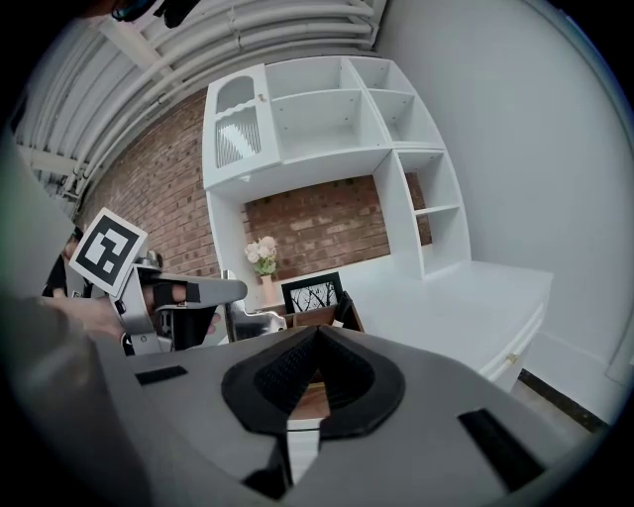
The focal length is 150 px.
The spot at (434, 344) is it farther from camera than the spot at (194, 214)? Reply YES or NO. NO
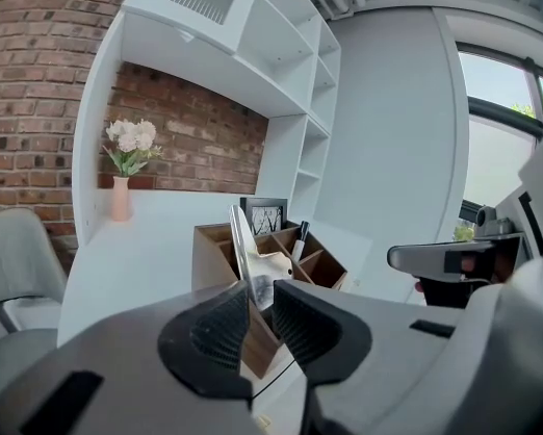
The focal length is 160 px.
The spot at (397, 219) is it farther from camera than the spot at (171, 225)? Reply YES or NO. YES
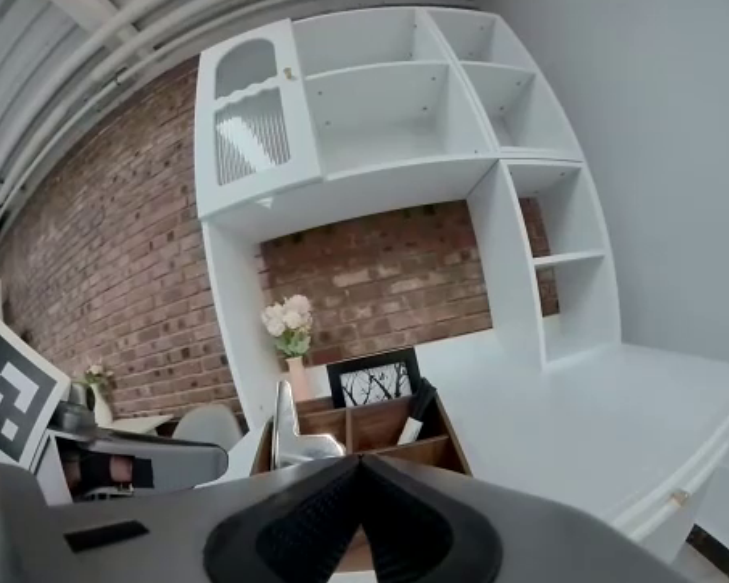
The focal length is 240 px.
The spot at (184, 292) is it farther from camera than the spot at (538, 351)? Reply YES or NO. YES
